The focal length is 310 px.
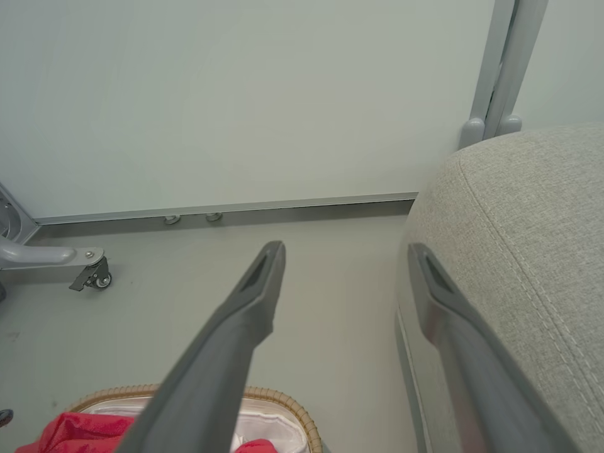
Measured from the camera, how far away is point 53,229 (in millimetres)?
839

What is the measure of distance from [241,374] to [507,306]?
7.01 inches

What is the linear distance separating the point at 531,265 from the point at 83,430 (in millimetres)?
431

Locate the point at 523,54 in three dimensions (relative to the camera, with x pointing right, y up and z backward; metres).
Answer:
(0.353, 0.276, -0.447)

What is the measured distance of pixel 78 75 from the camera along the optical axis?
0.52 m

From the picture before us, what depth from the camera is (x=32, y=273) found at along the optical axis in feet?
2.39

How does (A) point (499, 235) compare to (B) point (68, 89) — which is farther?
(B) point (68, 89)

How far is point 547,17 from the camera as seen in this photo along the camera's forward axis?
41.0 cm

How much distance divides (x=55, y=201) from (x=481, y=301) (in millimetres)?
827

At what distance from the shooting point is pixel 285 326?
53.7 cm

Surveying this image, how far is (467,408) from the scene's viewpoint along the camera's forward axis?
59mm

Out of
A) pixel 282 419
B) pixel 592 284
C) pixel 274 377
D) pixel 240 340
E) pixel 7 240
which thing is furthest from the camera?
pixel 7 240

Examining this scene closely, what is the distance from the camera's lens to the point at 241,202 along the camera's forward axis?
0.68m

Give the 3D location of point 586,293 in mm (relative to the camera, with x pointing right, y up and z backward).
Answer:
(157, -37, -152)

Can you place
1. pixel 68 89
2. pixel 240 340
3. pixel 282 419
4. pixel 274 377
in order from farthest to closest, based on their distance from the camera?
pixel 68 89 > pixel 274 377 > pixel 282 419 > pixel 240 340

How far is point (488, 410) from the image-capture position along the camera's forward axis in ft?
0.18

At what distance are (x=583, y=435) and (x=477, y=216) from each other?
0.15 meters

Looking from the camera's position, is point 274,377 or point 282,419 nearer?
point 282,419

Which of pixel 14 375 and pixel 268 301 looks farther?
pixel 14 375

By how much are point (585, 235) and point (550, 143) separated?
0.11 metres

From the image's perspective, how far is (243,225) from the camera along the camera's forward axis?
0.75m

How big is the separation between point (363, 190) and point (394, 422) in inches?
16.44

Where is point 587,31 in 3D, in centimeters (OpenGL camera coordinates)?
(43.9, 30.4, -41.3)
